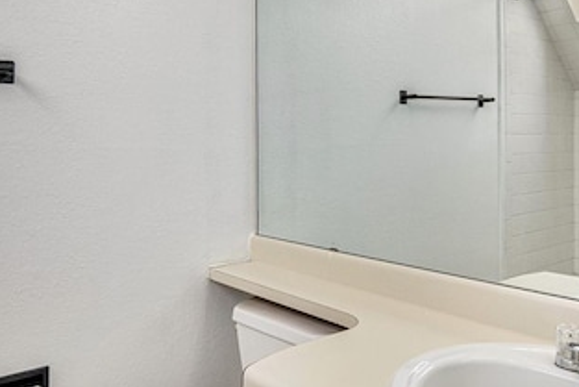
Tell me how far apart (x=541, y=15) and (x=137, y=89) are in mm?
1076

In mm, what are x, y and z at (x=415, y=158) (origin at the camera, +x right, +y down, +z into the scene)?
(345, -103, 1555)

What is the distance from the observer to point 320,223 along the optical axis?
68.5 inches

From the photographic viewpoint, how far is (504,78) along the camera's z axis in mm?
1276

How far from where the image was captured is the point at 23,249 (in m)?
1.43

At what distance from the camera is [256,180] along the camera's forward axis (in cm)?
191

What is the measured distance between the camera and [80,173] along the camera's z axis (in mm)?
1517

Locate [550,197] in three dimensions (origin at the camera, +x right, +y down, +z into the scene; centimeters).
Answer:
(55, 0, 121)

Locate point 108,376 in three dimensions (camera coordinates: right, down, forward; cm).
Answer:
(-52, 51, 162)

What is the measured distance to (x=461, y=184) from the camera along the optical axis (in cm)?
143

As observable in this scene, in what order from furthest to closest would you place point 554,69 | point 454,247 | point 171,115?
point 171,115 → point 454,247 → point 554,69

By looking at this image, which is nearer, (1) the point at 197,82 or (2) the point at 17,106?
(2) the point at 17,106

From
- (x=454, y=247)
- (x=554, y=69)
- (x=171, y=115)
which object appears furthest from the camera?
(x=171, y=115)

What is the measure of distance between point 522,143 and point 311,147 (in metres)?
0.70

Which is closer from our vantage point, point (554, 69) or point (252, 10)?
point (554, 69)

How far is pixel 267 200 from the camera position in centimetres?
189

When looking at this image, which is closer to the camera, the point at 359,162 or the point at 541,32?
the point at 541,32

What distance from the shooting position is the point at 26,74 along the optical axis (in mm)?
1404

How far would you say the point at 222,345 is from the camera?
1.87 metres

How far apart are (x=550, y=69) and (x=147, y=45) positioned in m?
1.08

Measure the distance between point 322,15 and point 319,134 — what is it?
375mm

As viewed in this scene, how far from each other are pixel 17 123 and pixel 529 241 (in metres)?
1.26

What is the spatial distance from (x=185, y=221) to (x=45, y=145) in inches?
19.2
